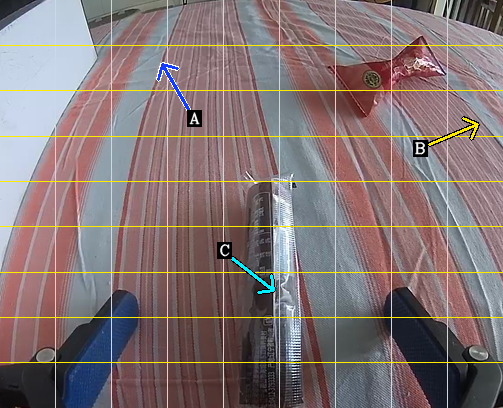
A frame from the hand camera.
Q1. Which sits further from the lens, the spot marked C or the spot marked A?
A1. Given the spot marked A and the spot marked C, the farther one from the lens is the spot marked A.

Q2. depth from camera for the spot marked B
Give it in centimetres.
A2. The spot marked B sits 18.2 cm from the camera.

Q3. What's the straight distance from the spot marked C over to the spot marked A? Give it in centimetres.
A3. The spot marked A lies at a distance from the spot marked C of about 23.3 cm.

